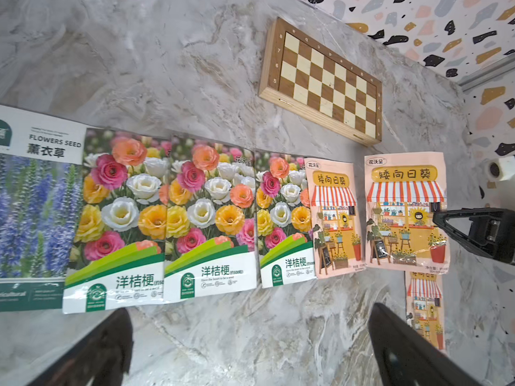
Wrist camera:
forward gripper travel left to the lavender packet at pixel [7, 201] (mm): 123
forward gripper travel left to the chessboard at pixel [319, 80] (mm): 352
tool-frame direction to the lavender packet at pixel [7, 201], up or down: down
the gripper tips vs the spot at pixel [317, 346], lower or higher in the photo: higher
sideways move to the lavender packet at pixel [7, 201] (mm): left 221
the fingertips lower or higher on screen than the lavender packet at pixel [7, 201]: lower
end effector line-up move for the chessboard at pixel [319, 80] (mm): right 110, up 53
